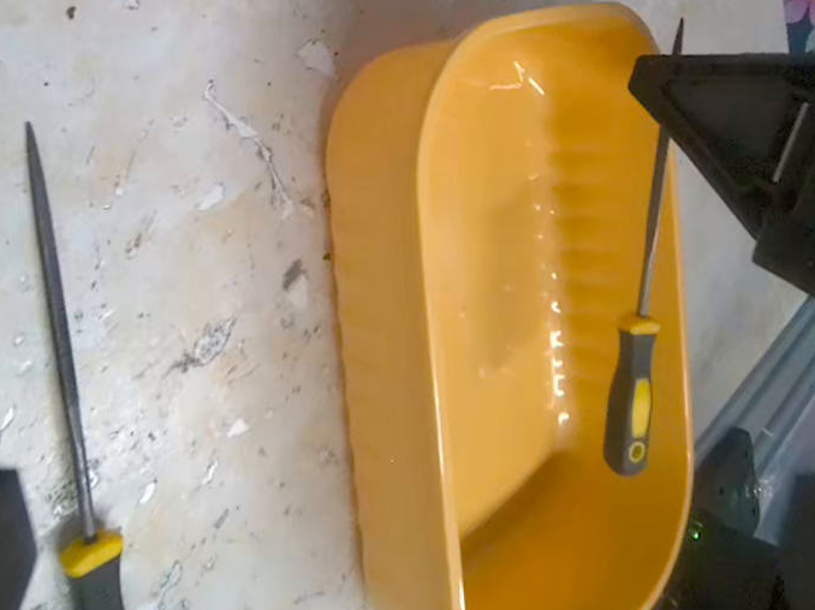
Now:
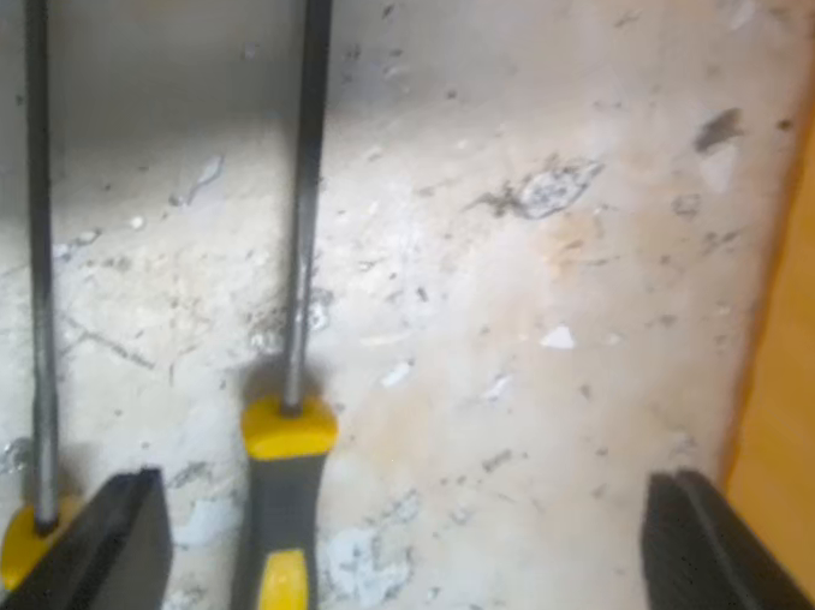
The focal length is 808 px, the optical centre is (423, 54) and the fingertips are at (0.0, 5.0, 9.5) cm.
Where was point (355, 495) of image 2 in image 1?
[141, 581]
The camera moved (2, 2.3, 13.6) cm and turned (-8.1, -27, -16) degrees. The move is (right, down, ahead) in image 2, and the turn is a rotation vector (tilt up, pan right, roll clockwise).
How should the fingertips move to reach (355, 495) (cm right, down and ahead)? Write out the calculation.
In image 1: (141, 581)
Lens distortion: small, but non-square pixels can throw off triangulation
Estimated depth ≈ 16.3 cm
Right of the camera ≈ -1.4 cm
Down from the camera ≈ 8.3 cm
From the fingertips = (right, down, depth) - fingertips = (-1.4, 8.3, 16.3) - (0.0, 5.0, 9.5) = (-1.4, 3.3, 6.8) cm
Is that point where the fingertips would close? no
